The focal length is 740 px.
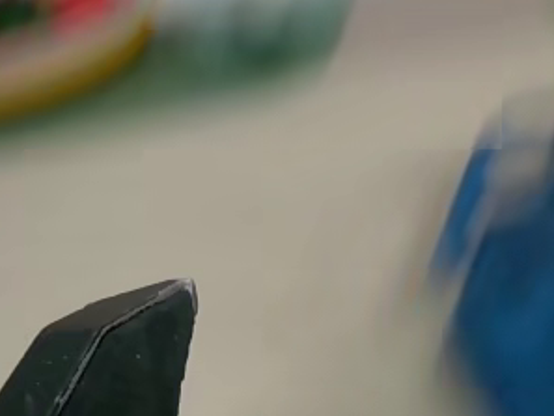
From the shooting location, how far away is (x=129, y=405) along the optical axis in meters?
0.080

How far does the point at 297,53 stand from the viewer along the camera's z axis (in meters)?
0.538

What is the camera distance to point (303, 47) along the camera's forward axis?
21.37 inches

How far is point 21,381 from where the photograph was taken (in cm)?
7.2

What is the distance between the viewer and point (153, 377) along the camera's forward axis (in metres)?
0.087

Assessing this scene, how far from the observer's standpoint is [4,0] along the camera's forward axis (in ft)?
1.904

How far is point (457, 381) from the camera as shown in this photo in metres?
0.241
